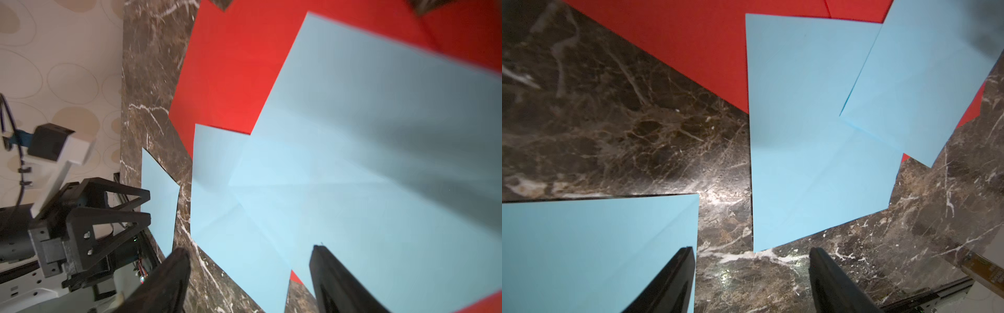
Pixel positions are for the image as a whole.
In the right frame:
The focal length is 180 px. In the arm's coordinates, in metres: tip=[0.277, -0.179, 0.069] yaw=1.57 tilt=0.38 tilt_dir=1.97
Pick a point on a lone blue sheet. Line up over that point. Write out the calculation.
Lone blue sheet: at (597, 244)
Where the gripper would land: (727, 198)
Offset right in the picture ≈ -0.094 m
Offset up in the picture ≈ -0.017 m
Picture right, in the arm's axes = (cos(yaw), sin(yaw)) = (cos(1.57), sin(1.57)) = (0.001, 1.000)
Picture up, in the arm's axes = (-sin(yaw), cos(yaw)) = (-1.000, 0.001)
Move = offset right × picture right + offset up × picture up = -0.094 × (0.001, 1.000) + (-0.017) × (-1.000, 0.001) = (0.017, -0.094) m
Goal = tip + move = (0.277, -0.179) + (0.017, -0.094) = (0.294, -0.273) m
Length of the move = √(0.017² + (-0.094)²) = 0.096 m
Lined up already (within 0.02 m)? 0.096 ≥ 0.02, so no
